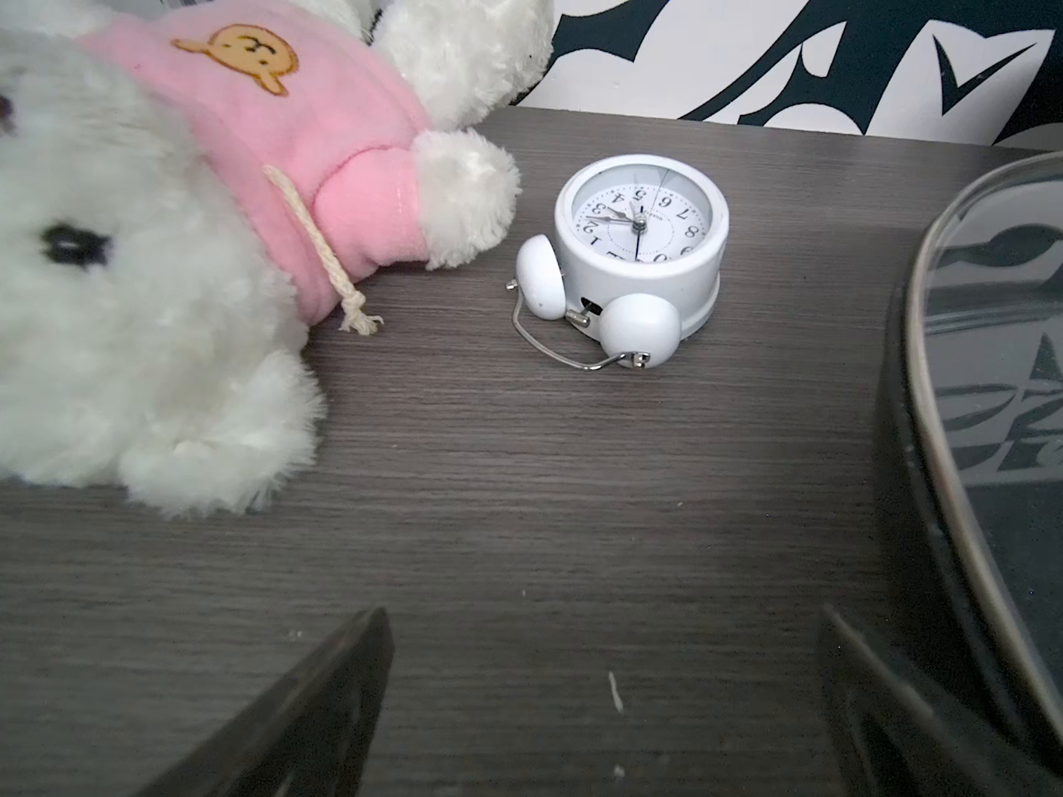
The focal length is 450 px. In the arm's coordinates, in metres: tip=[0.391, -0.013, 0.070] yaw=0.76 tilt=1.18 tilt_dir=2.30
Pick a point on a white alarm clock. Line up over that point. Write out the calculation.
White alarm clock: pixel (631, 277)
Where the gripper would land: (580, 684)
Gap right in the image ~ 0.016 m
Gap up in the image ~ 0.127 m
Image right, in the arm's axes = (cos(yaw), sin(yaw)) = (cos(0.76), sin(0.76)) = (0.725, 0.689)
Image up, in the arm's axes = (-sin(yaw), cos(yaw)) = (-0.689, 0.725)
Move = gap right * image right + gap up * image up = 0.016 * (0.725, 0.689) + 0.127 * (-0.689, 0.725) = (-0.076, 0.103) m
Goal = tip + move = (0.391, -0.013) + (-0.076, 0.103) = (0.315, 0.090) m
Length of the move = sqrt((-0.076)**2 + 0.103**2) = 0.128 m
Lined up before the move (within 0.02 m)? 0.128 >= 0.02, so no
